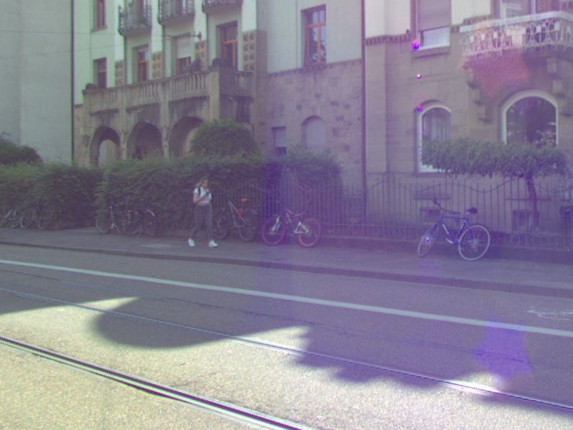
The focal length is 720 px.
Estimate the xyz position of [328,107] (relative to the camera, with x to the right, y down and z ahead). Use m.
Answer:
(1.43, -3.52, 24.28)

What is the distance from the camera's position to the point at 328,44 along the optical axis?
2419cm

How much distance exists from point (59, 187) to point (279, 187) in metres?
8.80

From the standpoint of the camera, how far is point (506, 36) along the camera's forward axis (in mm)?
17149

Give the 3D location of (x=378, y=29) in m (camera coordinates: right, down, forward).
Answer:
(2.85, -5.61, 22.14)

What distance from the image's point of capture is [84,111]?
108ft

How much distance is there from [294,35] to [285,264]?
14009 mm

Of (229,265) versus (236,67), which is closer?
(229,265)

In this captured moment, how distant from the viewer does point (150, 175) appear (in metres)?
20.9

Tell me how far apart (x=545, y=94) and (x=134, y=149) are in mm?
17799

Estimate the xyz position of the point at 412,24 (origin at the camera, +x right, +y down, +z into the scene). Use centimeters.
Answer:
(382, -564, 2155)

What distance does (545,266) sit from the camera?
11528mm

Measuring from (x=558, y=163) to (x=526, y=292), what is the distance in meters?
5.37

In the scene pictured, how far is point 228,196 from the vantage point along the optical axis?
757 inches

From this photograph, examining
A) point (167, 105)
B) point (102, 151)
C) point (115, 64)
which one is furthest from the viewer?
point (102, 151)

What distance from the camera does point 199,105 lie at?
86.2 feet

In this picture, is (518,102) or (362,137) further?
(362,137)

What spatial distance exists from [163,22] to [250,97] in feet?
19.5

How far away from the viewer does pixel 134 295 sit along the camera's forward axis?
10.7m

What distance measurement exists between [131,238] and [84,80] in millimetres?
18031

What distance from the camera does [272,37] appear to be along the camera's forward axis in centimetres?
2633

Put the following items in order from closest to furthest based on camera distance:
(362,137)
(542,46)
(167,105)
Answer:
(542,46)
(362,137)
(167,105)

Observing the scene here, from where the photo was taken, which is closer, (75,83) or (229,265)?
(229,265)
